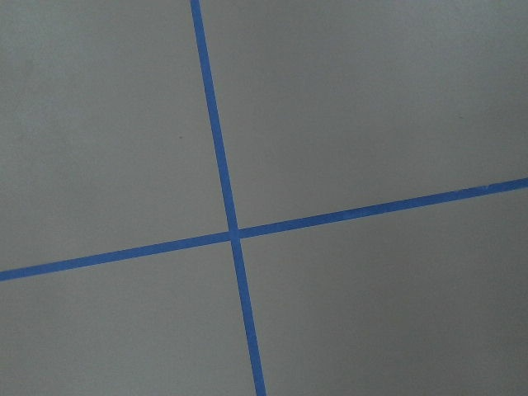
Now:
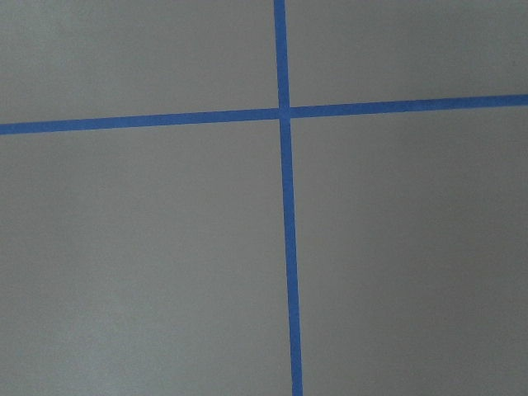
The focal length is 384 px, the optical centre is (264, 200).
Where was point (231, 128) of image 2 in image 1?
[190, 253]
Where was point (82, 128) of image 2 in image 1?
[59, 269]
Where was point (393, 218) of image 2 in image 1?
[343, 316]
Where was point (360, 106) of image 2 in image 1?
[298, 221]
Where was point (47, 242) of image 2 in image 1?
[33, 378]
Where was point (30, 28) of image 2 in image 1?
[9, 188]
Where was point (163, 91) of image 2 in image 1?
[128, 228]
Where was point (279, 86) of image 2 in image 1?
[227, 212]
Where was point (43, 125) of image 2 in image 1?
[24, 271]
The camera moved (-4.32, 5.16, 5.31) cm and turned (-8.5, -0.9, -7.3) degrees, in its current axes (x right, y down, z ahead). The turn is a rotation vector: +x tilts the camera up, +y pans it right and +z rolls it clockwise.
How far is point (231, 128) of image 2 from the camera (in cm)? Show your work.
Same point in image 1: (190, 253)
Lens distortion: small
Corrected for the turn = (190, 253) rotated by (8.5, 0.9, 7.3) degrees = (194, 186)
Disparity in y = 186 - 128 = 58 px
Pixels from centre = 186 - 200 = -14 px
Depth = (focal length * move down - pixels from centre * move ahead) / disparity = (384 * 5.16 - (-14) * 5.31) / 58 = (1981.44 - (-74.34)) / 58 = 2055.78 / 58 = 35.4 cm
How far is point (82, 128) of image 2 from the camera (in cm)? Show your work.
Same point in image 1: (59, 269)
Lens distortion: small
Corrected for the turn = (59, 269) rotated by (8.5, 0.9, 7.3) degrees = (65, 186)
Disparity in y = 186 - 128 = 58 px
Pixels from centre = 186 - 200 = -14 px
Depth = (focal length * move down - pixels from centre * move ahead) / disparity = (384 * 5.16 - (-14) * 5.31) / 58 = (1981.44 - (-74.34)) / 58 = 2055.78 / 58 = 35.4 cm
